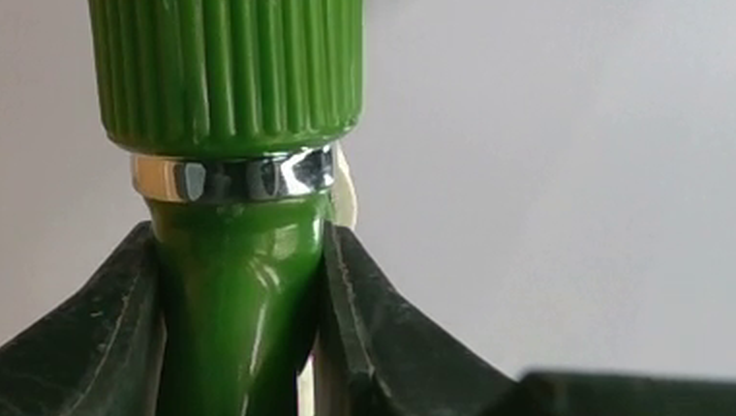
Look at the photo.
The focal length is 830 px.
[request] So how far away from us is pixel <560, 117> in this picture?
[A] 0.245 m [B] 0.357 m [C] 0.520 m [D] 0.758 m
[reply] D
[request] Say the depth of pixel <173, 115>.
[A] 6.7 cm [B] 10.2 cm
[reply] B
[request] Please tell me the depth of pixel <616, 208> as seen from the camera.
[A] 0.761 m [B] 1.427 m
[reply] A
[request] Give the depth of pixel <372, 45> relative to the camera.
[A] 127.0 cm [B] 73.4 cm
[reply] B
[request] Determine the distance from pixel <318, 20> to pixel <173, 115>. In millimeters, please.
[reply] 22 mm
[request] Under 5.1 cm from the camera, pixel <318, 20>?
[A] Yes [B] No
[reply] B
